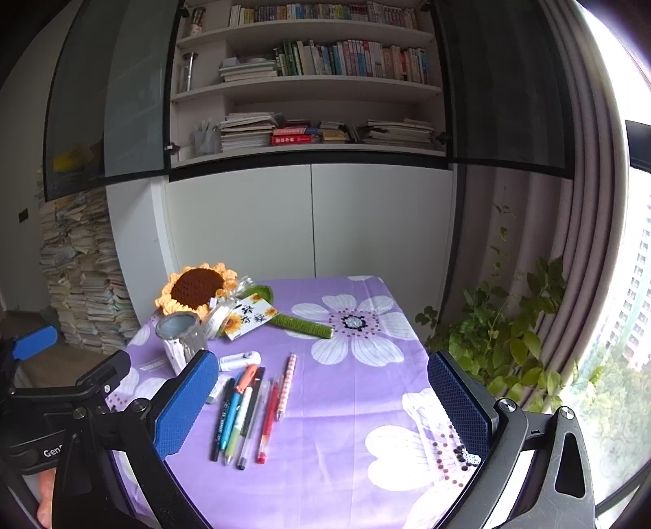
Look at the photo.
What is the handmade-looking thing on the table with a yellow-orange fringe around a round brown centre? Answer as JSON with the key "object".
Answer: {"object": "sunflower"}
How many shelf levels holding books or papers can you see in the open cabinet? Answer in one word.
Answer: Three
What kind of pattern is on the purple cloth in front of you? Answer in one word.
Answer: Floral
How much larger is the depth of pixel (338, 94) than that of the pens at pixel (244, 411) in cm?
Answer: Estimated 53.7 cm.
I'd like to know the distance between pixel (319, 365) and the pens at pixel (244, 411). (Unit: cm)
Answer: The distance is about 14.3 cm.
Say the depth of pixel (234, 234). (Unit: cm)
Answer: 82.0 cm.
